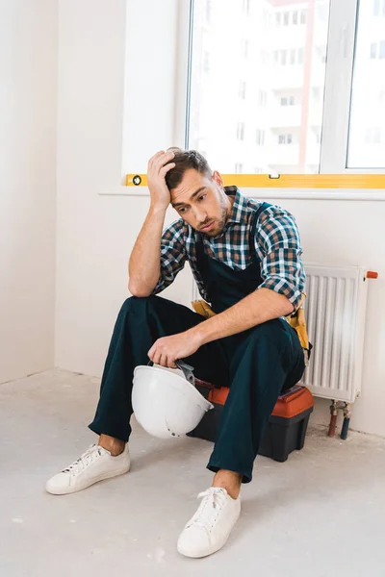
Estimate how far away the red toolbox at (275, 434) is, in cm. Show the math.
Endpoints: (195, 386), (313, 400)
True span ≈ 33.5 cm
Apparent span = √((313 − 195)² + (400 − 386)²) = 119 px
Focal length ≈ 610 px
Depth = focal length × true span / apparent span = 610 × 33.5 / 119 = 171.7 cm
